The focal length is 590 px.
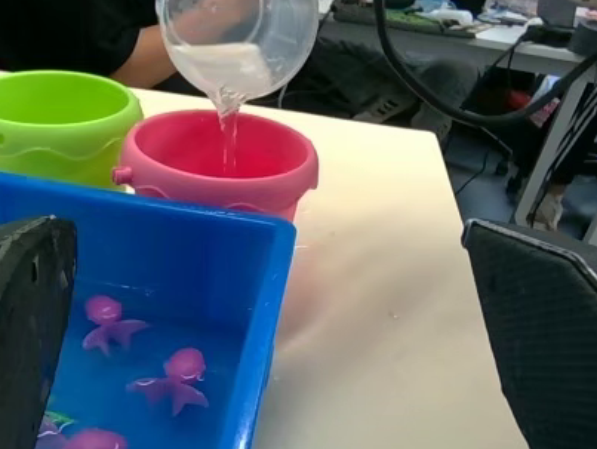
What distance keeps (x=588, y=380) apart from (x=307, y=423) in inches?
8.91

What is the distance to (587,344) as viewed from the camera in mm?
70

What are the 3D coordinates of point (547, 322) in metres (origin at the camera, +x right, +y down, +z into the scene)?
(0.032, 0.013, 0.078)

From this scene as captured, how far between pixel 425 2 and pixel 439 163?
790 millimetres

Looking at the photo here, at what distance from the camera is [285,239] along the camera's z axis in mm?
277

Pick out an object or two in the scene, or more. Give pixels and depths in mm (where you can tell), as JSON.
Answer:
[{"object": "green bucket", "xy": [45, 120]}, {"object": "pink bucket", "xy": [217, 159], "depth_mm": 382}, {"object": "cup", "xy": [237, 9]}]

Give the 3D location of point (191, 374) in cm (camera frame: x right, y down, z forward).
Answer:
(-5.2, 7.3, 27.5)

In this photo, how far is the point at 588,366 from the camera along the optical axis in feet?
0.230

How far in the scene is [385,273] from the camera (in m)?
0.415

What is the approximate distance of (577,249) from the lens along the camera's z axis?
0.078m

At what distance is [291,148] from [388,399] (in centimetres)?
15.9

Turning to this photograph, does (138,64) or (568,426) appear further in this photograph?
(138,64)

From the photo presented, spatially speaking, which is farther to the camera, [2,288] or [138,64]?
[138,64]

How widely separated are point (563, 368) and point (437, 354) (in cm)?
28.2

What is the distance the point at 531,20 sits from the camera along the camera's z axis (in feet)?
4.101

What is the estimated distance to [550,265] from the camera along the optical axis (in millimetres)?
78

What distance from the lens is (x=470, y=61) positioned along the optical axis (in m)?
1.136

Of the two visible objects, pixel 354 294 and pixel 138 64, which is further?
pixel 138 64
